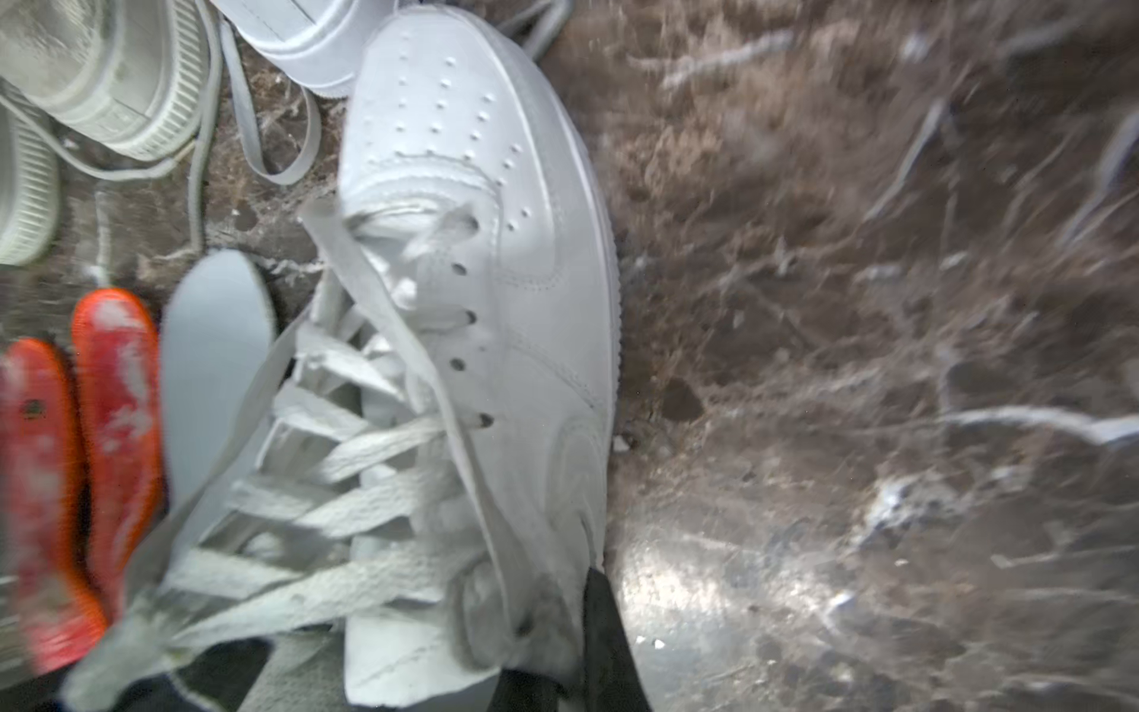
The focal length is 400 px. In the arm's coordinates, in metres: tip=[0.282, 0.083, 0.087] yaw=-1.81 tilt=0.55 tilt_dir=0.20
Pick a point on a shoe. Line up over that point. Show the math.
Shoe: at (413, 517)
Spot straight below the gripper: (610, 499)
Error right in the picture ≈ -0.023 m
Error up in the picture ≈ 0.023 m, after correcting for the viewing angle (in raw pixels, the point is below the landing spot)
Picture right, in the arm's axes = (cos(yaw), sin(yaw)) = (cos(-1.81), sin(-1.81)) = (-0.237, -0.972)
Picture up, in the arm's axes = (-sin(yaw), cos(yaw)) = (0.972, -0.237)
Move = error right × picture right + error up × picture up = -0.023 × (-0.237, -0.972) + 0.023 × (0.972, -0.237) = (0.028, 0.017) m
New position = tip + move = (0.282, 0.083) + (0.028, 0.017) = (0.310, 0.100) m
Length of the move = √(0.028² + 0.017²) = 0.033 m
Already lined up (within 0.02 m)? 0.033 ≥ 0.02, so no
